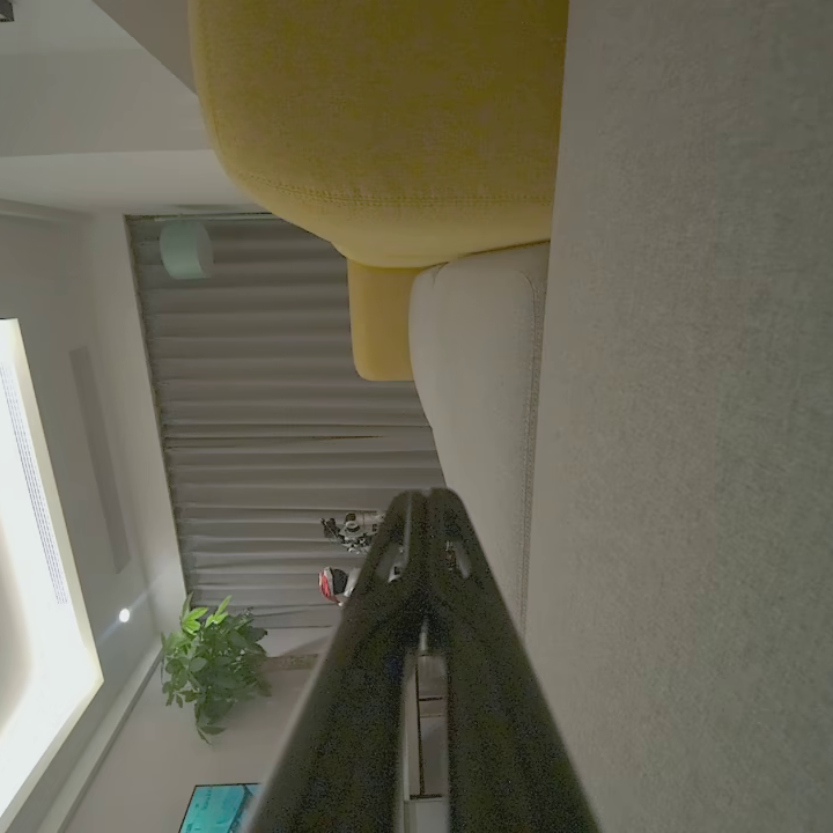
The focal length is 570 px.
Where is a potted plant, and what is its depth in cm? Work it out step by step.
Position in the image: (212, 664)
Edge pixels: (167, 695), (254, 626)
Span in pixels = √((254 − 167)² + (695 − 626)²) = 111 px
Real span ≈ 66.5 cm
Distance from the camera = focal length × real span / span in pixels = 570 × 66.5 / 111 = 341.5 cm
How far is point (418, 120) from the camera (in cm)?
50.1
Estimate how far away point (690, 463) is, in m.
0.21
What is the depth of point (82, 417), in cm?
353.7
